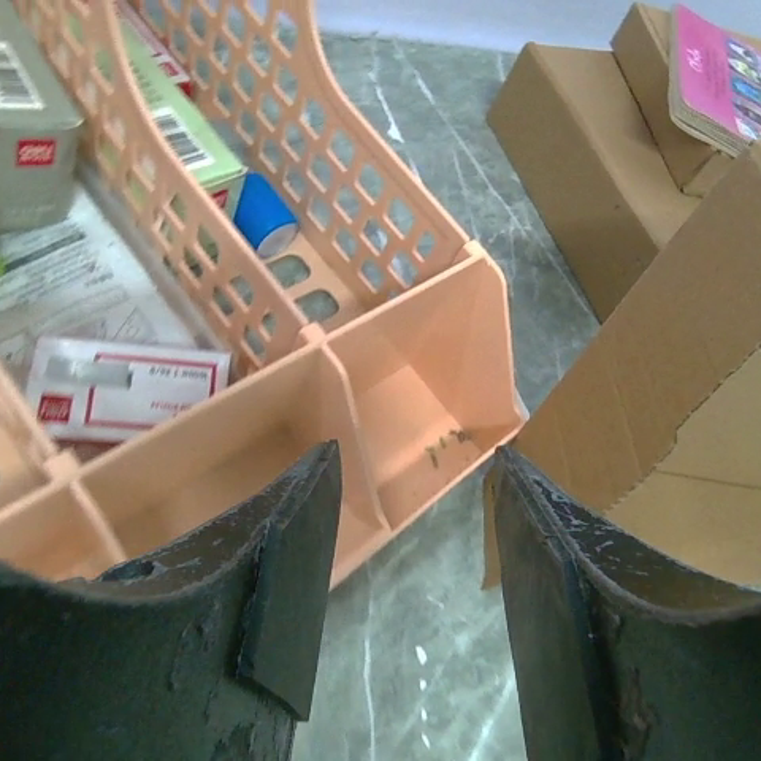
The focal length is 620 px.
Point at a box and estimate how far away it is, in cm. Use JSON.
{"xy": [568, 126], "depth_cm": 37.1}
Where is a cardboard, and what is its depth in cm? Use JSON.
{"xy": [641, 43], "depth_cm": 39.2}
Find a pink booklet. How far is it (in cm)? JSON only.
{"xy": [730, 87], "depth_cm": 36.9}
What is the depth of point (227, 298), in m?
0.230
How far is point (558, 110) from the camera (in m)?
0.375
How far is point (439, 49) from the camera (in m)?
0.452
